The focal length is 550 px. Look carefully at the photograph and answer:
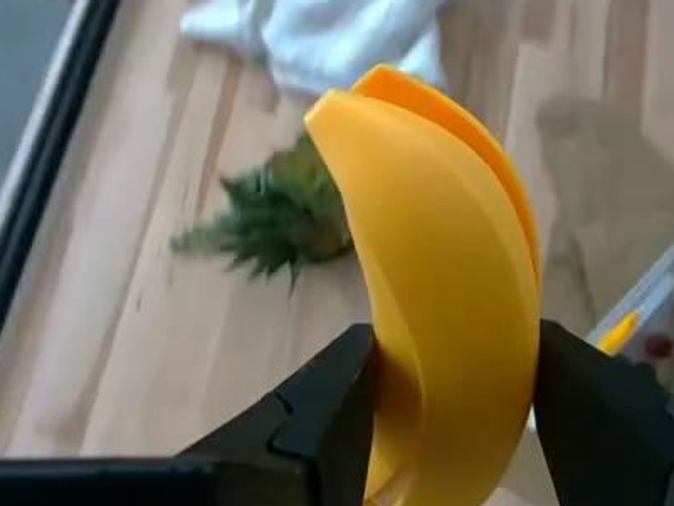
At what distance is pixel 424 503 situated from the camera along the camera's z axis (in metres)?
0.10

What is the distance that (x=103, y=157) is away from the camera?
547mm

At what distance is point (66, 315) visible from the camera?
509mm

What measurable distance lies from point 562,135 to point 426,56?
0.502 ft

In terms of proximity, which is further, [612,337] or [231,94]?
[231,94]

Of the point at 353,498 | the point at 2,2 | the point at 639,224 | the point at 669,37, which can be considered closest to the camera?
the point at 353,498

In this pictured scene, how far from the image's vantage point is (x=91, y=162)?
0.55 m

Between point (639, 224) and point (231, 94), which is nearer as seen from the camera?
point (639, 224)

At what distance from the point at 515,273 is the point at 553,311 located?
0.42 metres

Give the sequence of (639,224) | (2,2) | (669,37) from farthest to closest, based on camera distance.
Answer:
1. (2,2)
2. (669,37)
3. (639,224)

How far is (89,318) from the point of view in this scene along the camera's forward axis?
50.6 cm

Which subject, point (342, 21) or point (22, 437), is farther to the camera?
point (342, 21)

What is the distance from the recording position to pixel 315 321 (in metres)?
0.49

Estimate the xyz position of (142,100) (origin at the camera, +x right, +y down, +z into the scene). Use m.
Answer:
(-0.187, -0.149, 0.560)

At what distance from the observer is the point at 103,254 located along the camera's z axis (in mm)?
521

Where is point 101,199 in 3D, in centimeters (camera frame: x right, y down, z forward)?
(-21.4, -5.0, 53.6)

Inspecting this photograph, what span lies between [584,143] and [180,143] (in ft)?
1.28

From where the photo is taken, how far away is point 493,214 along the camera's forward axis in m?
0.09

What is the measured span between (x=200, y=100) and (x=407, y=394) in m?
0.51

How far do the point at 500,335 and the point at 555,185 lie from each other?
1.496 ft

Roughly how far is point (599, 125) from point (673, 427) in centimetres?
51.9

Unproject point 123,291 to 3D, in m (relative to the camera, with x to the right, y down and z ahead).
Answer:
(-0.186, 0.034, 0.510)

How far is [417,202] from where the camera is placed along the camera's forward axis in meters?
0.09
